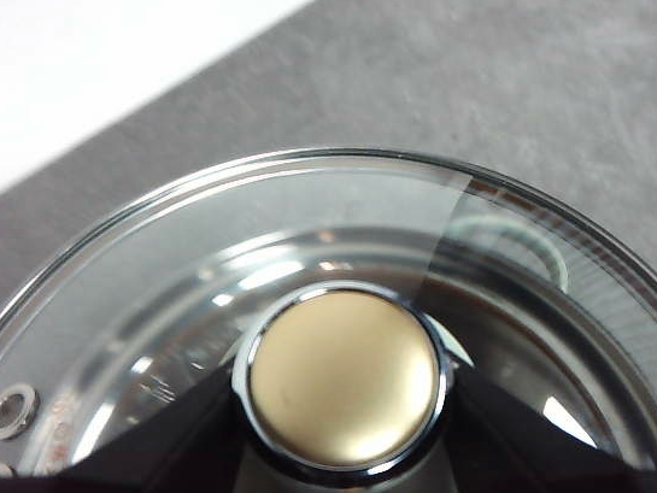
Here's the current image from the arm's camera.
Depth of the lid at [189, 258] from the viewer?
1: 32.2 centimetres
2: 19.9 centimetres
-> 2
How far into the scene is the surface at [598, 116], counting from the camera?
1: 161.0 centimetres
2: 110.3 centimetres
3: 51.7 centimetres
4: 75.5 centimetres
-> 3
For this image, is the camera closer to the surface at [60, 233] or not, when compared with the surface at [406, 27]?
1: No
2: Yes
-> 2
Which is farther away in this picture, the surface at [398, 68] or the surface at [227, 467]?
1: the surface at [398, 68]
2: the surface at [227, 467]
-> 1
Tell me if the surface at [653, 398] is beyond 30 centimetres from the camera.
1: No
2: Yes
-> 1
